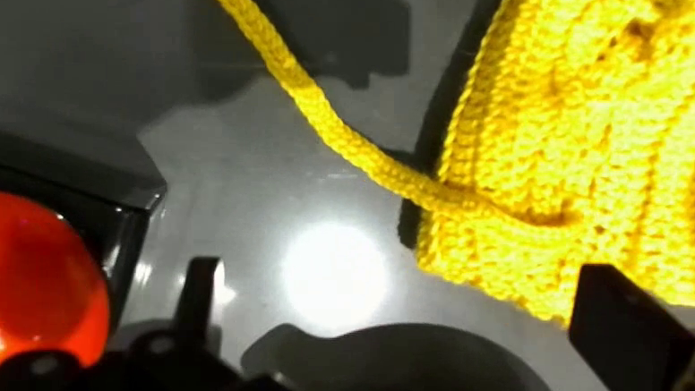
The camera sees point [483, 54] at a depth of 31.0 centimetres.
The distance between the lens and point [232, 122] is 31.5 centimetres.
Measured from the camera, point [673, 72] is 28.6 centimetres away.
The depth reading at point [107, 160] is 30.8 centimetres.
